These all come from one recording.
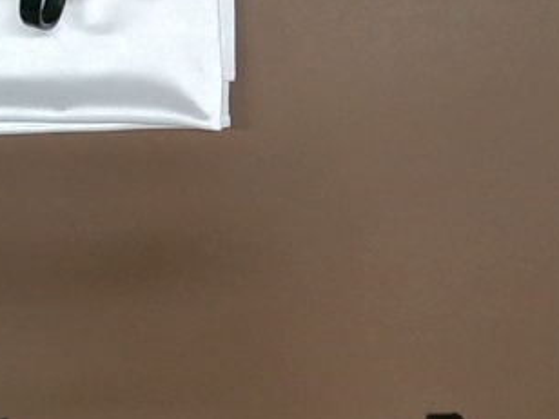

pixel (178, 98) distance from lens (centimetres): 56.9
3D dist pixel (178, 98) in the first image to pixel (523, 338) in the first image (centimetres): 36.6
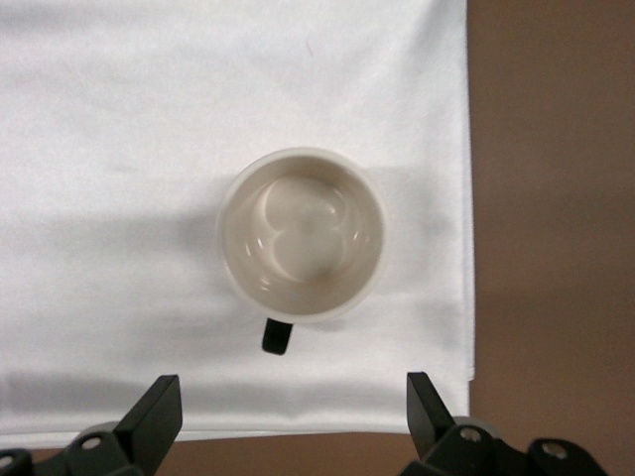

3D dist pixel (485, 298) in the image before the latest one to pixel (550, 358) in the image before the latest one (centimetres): 8.3
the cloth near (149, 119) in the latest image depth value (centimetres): 28.5
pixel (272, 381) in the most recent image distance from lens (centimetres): 29.3
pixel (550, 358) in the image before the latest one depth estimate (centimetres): 63.3
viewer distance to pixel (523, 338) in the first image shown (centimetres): 62.9
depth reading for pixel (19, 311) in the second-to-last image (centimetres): 62.1
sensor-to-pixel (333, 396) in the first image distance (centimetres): 64.0
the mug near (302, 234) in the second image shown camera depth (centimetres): 29.1
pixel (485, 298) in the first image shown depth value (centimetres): 62.1
